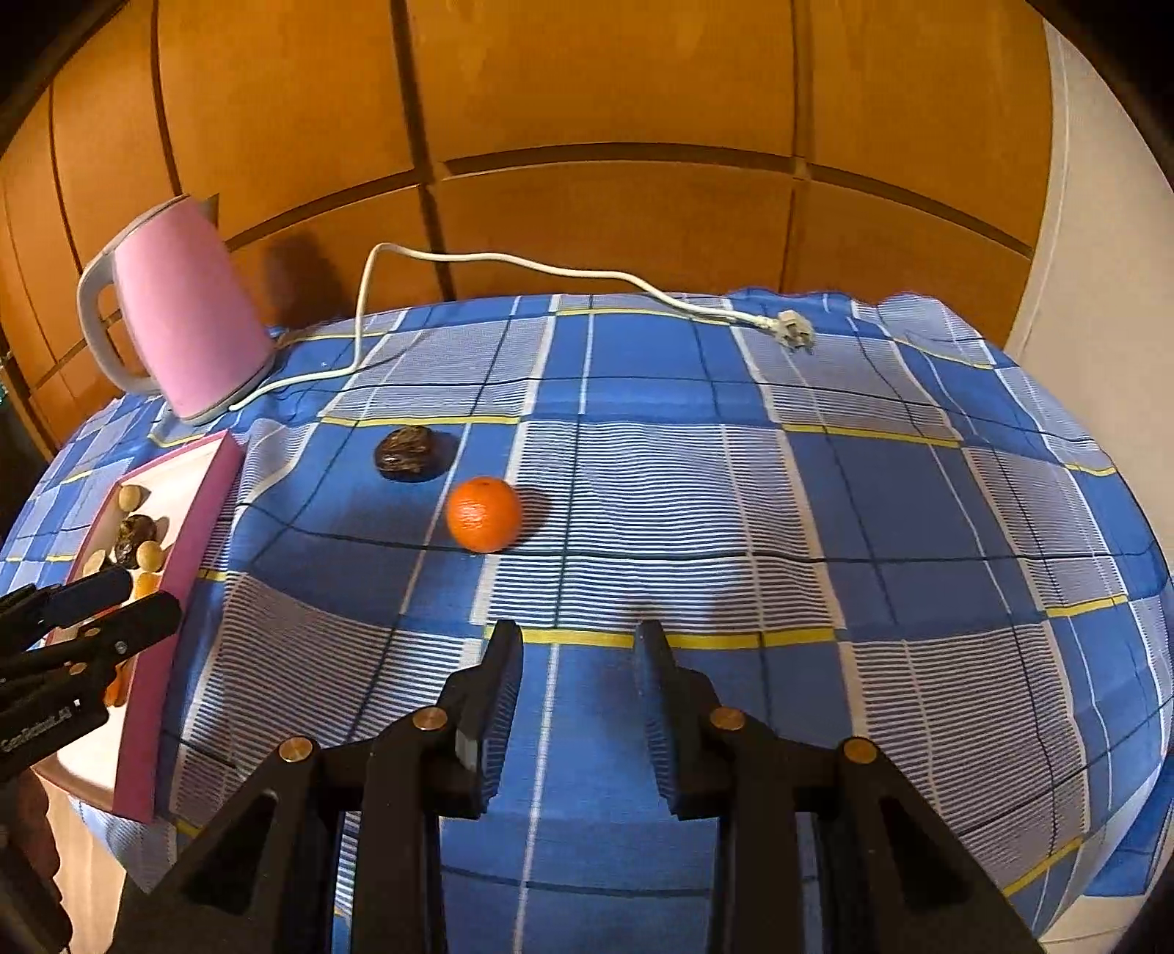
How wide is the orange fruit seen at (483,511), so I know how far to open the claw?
The real-world width of the orange fruit seen at (483,511) is close to 0.039 m.
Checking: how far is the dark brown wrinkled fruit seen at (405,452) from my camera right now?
Relative to the camera, the dark brown wrinkled fruit seen at (405,452) sits at a depth of 0.263 m.
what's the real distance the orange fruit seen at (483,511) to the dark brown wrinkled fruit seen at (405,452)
A string stretched from the orange fruit seen at (483,511) to the dark brown wrinkled fruit seen at (405,452) would measure 0.085 m.
